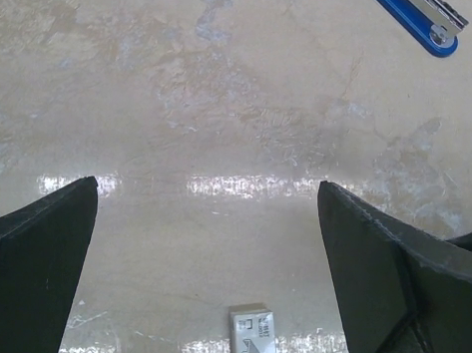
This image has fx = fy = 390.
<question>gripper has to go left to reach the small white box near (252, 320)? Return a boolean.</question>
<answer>False</answer>
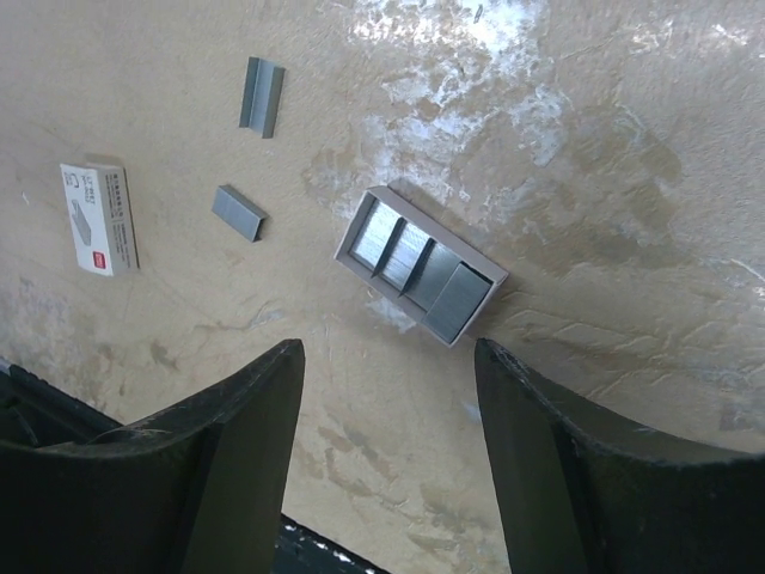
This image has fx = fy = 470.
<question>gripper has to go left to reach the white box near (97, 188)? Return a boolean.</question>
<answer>True</answer>
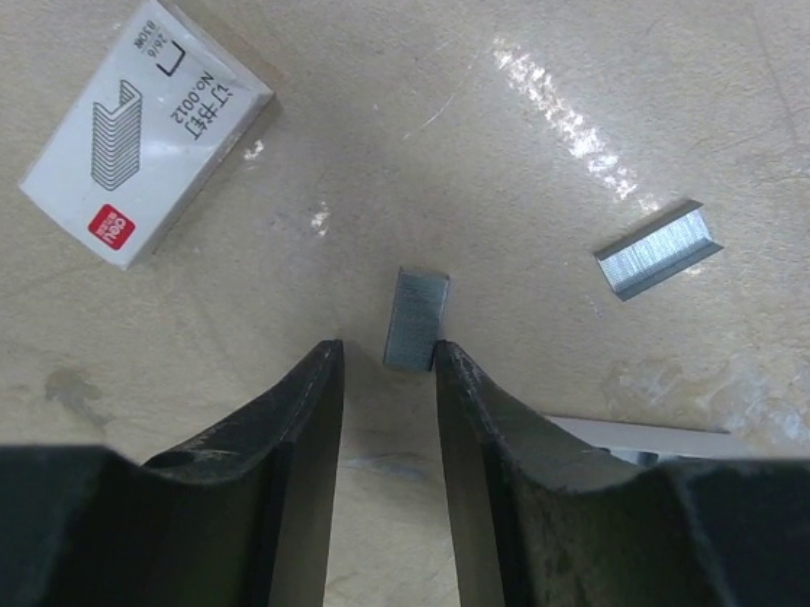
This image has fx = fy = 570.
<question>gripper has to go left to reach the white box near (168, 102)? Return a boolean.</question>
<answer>True</answer>
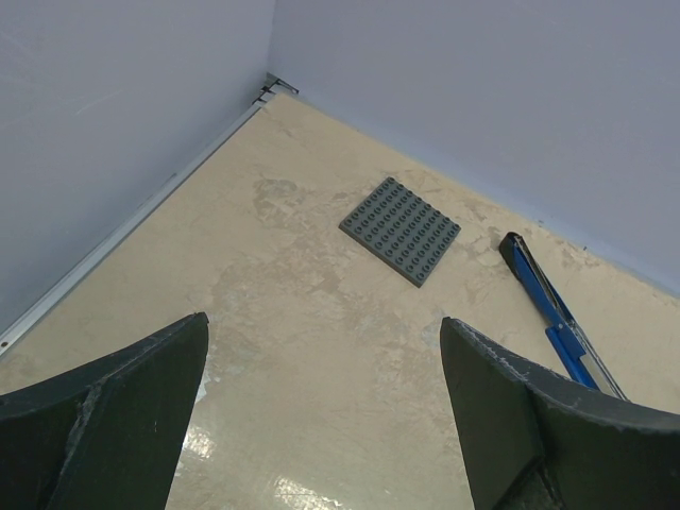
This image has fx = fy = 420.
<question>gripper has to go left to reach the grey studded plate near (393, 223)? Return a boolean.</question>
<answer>False</answer>
